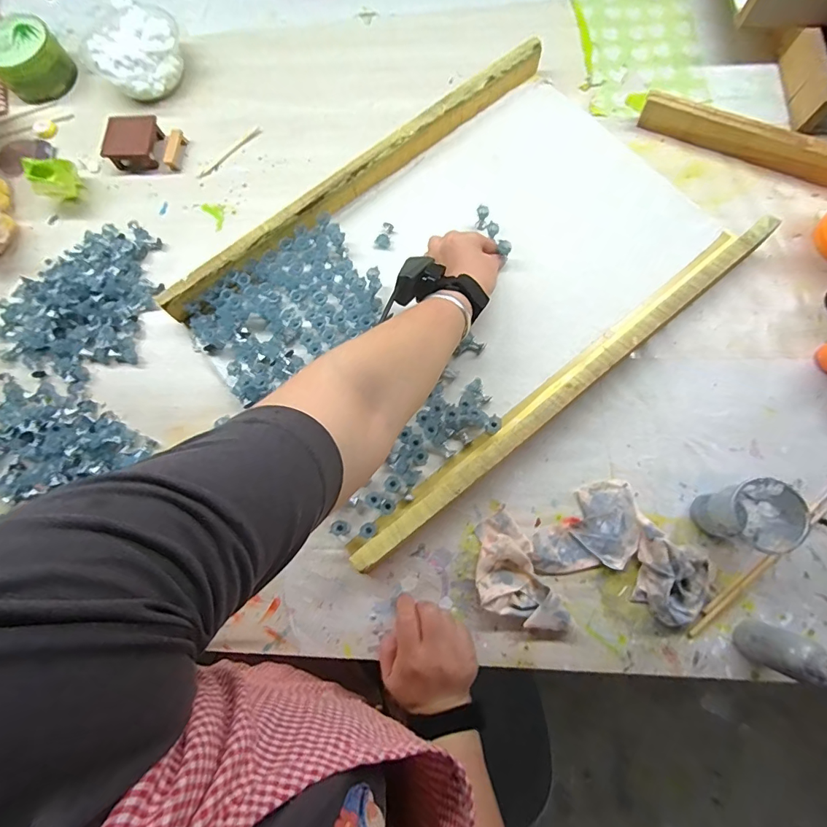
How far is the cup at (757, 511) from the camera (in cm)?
41.6
